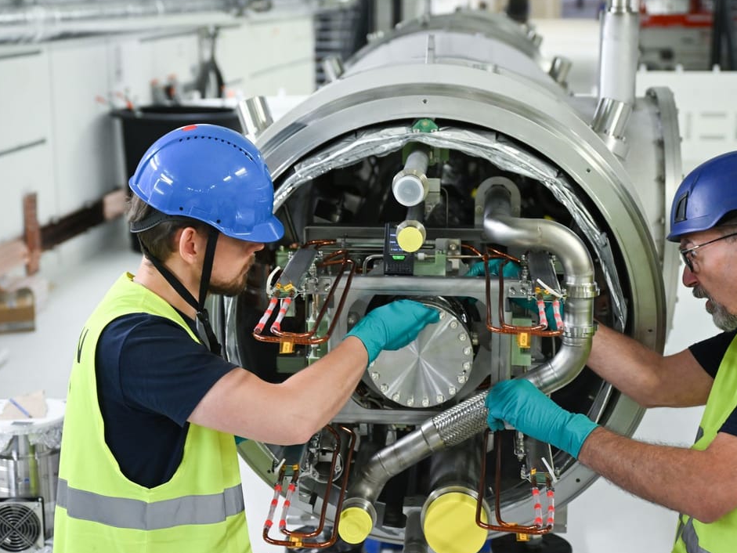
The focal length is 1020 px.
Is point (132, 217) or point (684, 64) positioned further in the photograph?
point (684, 64)

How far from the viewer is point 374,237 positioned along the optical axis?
2079 millimetres

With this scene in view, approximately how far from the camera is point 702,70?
37.2 feet

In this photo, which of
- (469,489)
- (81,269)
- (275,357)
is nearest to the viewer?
(469,489)

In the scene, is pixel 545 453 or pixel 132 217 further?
pixel 545 453

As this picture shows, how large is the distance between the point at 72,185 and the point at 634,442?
15.9 feet

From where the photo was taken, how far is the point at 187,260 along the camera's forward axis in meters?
1.58

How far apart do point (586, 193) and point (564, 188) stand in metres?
0.05

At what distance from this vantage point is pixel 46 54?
18.2 ft

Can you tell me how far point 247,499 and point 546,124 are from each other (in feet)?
5.78

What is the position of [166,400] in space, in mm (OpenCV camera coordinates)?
(-285, 175, 1443)

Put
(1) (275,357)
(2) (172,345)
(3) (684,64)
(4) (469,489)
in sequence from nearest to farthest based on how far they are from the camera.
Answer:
(2) (172,345) < (4) (469,489) < (1) (275,357) < (3) (684,64)

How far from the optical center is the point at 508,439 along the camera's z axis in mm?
2185

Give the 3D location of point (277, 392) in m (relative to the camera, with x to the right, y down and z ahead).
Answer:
(-0.13, 0.17, 1.47)

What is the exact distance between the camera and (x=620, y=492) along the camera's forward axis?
314 cm

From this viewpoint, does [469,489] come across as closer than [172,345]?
No

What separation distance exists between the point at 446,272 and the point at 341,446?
1.37 feet

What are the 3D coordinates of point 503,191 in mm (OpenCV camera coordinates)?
(281, -176, 2101)

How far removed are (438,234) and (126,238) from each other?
15.8 ft

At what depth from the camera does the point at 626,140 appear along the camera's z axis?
2.10 meters

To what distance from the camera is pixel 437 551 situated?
1.79 m

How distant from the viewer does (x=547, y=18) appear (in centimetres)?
2220

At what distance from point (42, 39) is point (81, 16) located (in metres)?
0.30
